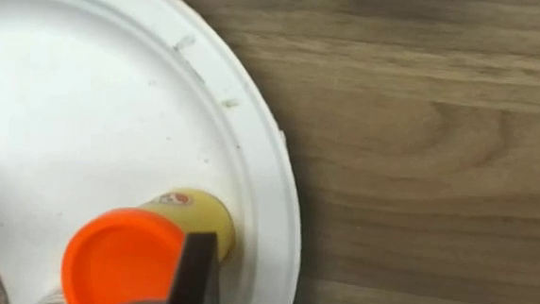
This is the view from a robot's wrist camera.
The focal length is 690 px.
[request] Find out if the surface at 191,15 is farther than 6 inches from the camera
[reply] yes
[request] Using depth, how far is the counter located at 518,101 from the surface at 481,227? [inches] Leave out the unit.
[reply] 1.9
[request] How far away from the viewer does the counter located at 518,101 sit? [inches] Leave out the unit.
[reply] 9.9
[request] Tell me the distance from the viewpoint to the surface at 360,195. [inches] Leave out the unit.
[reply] 10.6
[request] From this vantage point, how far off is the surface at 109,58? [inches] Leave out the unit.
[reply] 10.6
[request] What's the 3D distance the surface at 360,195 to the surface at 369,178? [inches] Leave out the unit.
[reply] 0.3
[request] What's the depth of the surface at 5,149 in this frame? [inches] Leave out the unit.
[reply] 11.3
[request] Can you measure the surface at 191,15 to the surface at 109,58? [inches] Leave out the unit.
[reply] 1.8
